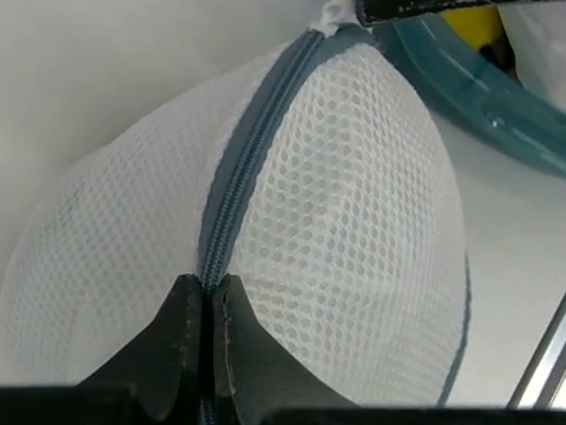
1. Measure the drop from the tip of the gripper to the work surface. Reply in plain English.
The tips are 15.6 centimetres up.
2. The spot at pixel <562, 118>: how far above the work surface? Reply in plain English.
Its height is 8.4 centimetres.
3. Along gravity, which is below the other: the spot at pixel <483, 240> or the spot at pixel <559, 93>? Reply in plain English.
It's the spot at pixel <483, 240>.
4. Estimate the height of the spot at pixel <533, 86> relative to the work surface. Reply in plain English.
Its height is 8.4 centimetres.
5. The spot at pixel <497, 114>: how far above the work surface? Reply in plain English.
Its height is 7.2 centimetres.
